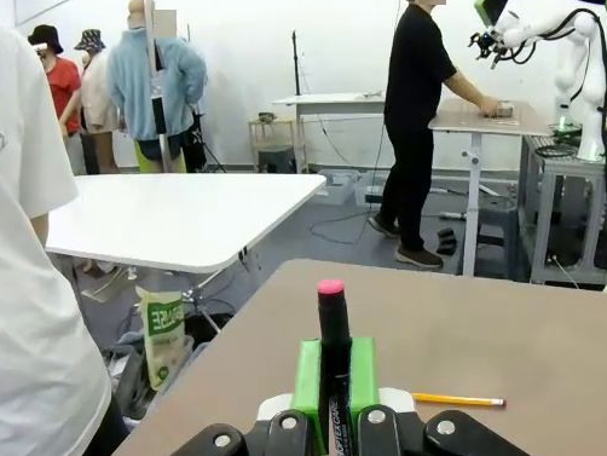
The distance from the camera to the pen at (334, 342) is 0.14 metres.
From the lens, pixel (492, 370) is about 0.48 metres away.
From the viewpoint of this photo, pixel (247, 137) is 4.76 metres away.
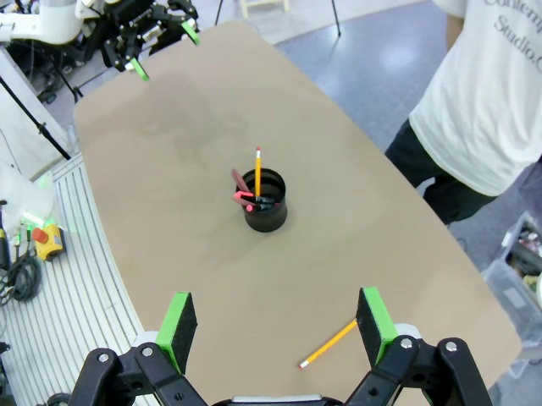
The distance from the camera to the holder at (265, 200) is 0.52 metres.
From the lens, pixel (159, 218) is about 0.61 metres away.
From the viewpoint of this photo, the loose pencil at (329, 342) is 0.48 metres away.
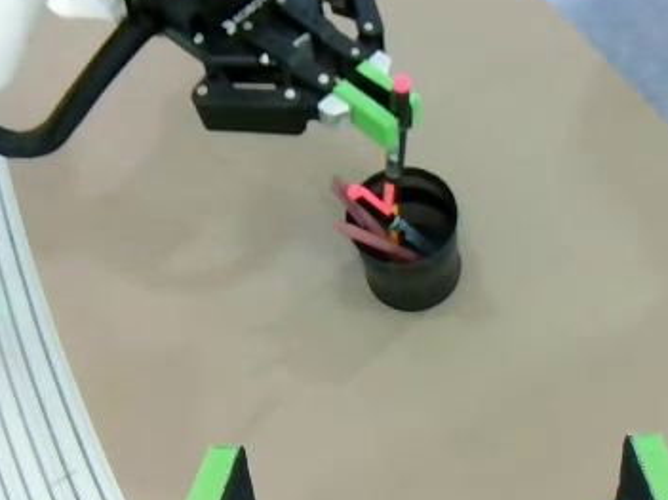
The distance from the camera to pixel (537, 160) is 0.61 metres.
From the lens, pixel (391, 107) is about 0.36 metres away.
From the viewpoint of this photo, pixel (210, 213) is 0.65 metres away.
